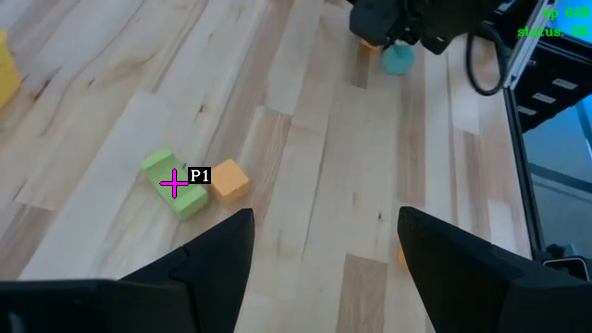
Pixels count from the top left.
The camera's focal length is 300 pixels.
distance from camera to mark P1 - 284 millimeters
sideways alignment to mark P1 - left 129 millimeters
